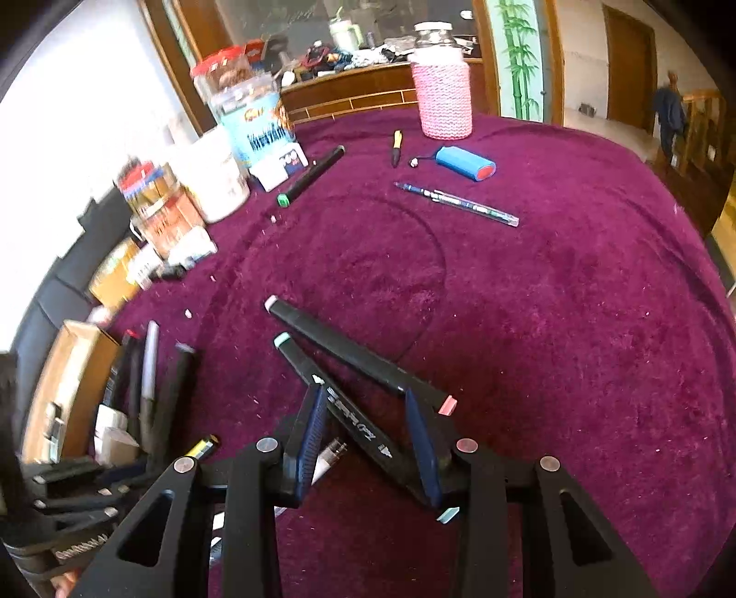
The scene depth at the spot at pixel (365, 180) is 300 mm.
Comparing the spot at pixel (324, 474) with the spot at pixel (238, 325), the object at greater depth is the spot at pixel (238, 325).
The range from the camera to the spot at pixel (467, 391) is 143 mm.
